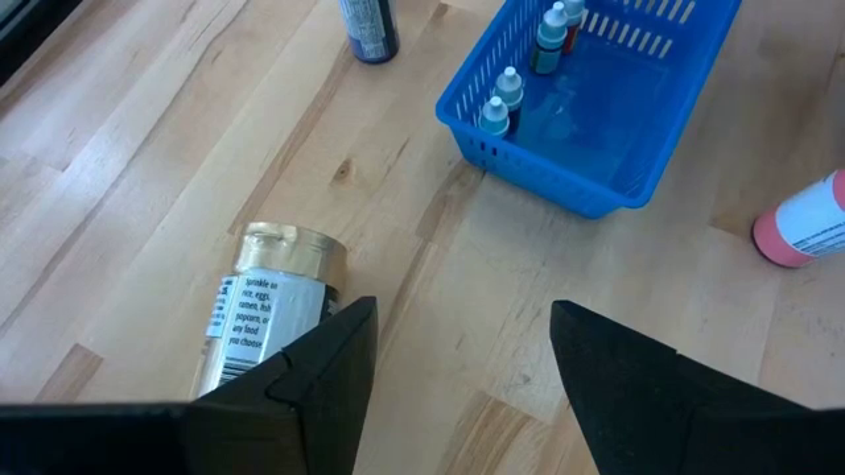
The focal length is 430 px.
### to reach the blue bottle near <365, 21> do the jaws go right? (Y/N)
N

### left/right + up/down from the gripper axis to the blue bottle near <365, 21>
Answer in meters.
left: 0.050m, then up: 0.094m

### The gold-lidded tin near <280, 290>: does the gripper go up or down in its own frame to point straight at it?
down

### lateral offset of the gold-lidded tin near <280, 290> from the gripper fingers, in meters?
left: 0.076m

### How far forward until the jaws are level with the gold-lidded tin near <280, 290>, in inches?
3.0in

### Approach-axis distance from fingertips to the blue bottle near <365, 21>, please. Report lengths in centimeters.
20.3cm

